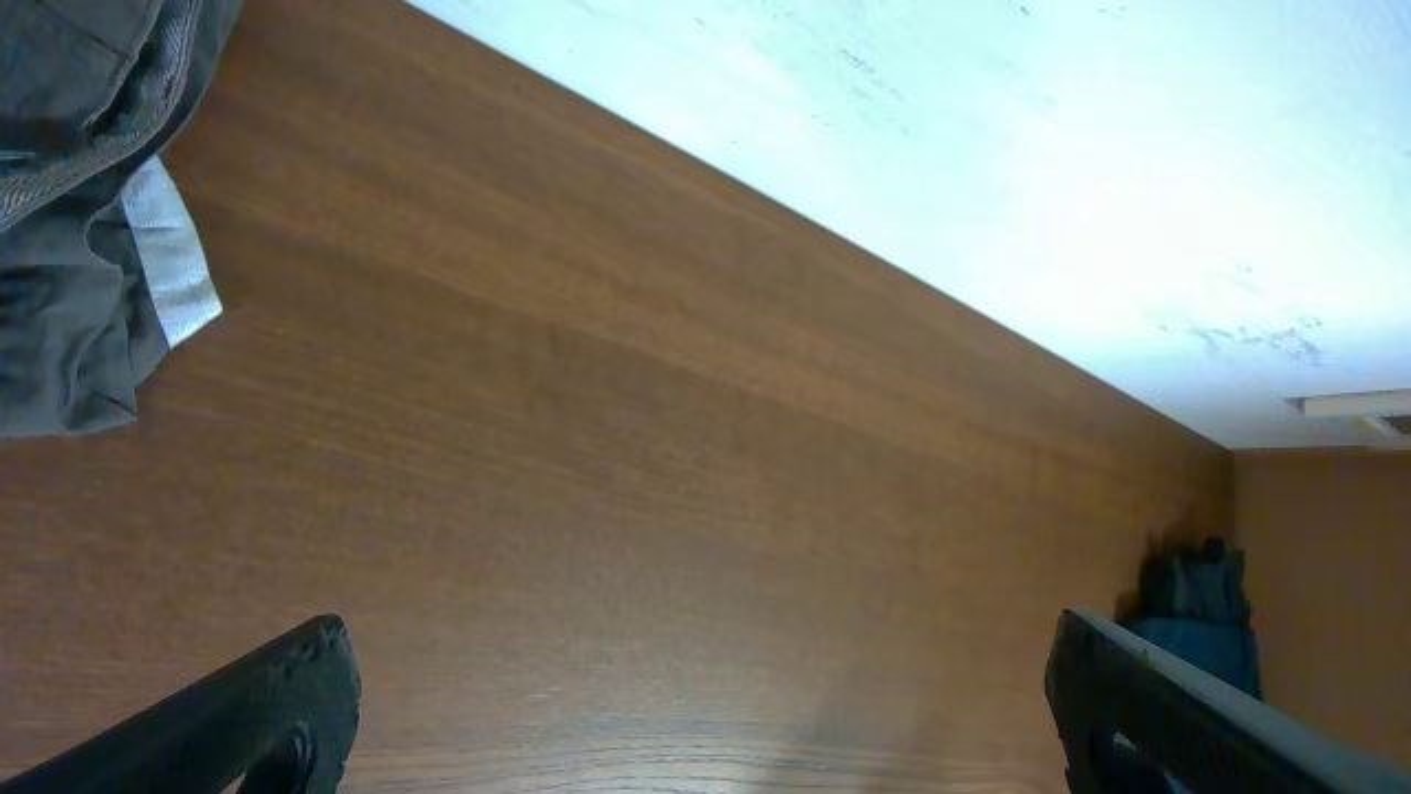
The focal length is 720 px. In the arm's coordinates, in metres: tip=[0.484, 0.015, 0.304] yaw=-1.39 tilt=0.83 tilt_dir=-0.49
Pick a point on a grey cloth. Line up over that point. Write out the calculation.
Grey cloth: at (100, 98)
Where the gripper would land: (347, 546)
Gap right in the picture ~ -0.107 m
Gap up in the picture ~ 0.169 m
Picture right, in the arm's axes = (cos(yaw), sin(yaw)) = (cos(-1.39), sin(-1.39)) = (0.180, -0.984)
Picture up, in the arm's axes = (-sin(yaw), cos(yaw)) = (0.984, 0.180)
Move = gap right * picture right + gap up * picture up = -0.107 * (0.180, -0.984) + 0.169 * (0.984, 0.180) = (0.147, 0.136) m
New position = tip + move = (0.484, 0.015) + (0.147, 0.136) = (0.631, 0.151) m
Length of the move = sqrt(0.147**2 + 0.136**2) = 0.200 m
Already lined up (within 0.02 m)? 0.200 >= 0.02, so no
